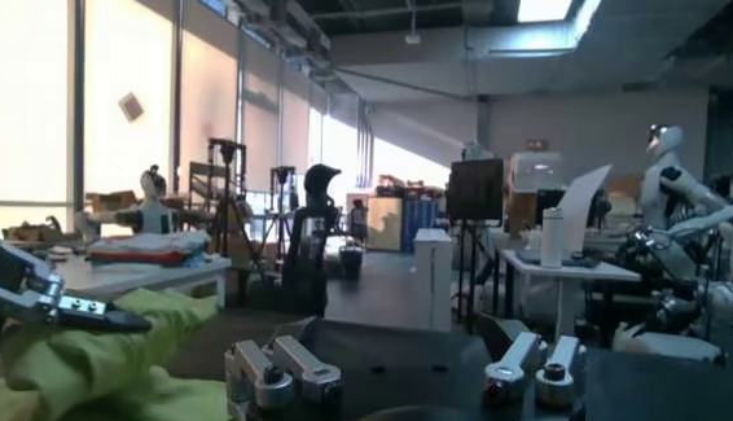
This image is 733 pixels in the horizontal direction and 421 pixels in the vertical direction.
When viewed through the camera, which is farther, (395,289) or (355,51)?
(355,51)

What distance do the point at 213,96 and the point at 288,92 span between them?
68.05 inches

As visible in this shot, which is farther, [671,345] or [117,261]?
[671,345]

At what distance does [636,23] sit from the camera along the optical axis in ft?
16.677

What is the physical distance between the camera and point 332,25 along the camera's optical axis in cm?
675.3

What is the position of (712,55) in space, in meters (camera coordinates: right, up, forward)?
(5.081, 2.276, 6.132)

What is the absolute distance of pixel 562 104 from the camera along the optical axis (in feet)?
24.206

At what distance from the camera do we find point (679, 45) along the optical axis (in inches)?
222.32

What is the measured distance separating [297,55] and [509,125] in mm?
3830

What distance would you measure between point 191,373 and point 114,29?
4821mm

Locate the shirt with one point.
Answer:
[105, 367]

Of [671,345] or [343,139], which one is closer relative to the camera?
[671,345]

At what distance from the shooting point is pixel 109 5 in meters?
4.224

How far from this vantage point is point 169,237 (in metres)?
1.317

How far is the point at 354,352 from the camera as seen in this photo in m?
0.583

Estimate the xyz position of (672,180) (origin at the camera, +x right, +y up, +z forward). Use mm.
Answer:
(1743, 170, 2365)

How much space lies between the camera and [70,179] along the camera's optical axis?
3.904m

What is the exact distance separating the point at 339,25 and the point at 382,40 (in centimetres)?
70.7
